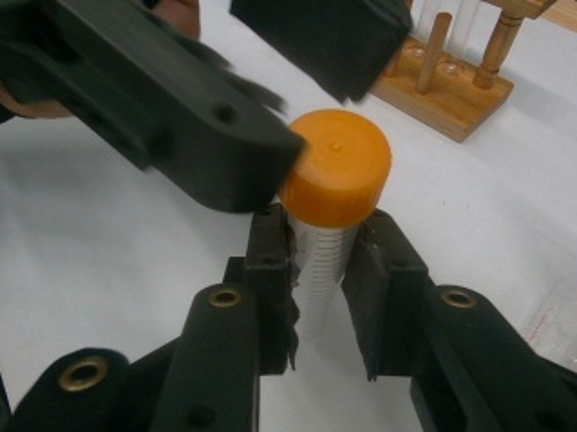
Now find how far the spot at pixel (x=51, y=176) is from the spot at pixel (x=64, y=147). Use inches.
Approximately 1.1 in
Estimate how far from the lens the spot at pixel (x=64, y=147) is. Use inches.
Approximately 11.2 in
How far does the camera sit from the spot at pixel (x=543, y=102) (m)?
Approximately 0.304 m
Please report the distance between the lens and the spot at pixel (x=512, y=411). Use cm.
Approximately 4.7 cm
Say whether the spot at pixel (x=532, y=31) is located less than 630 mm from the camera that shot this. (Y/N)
Y
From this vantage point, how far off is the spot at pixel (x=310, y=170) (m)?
Approximately 0.070 m
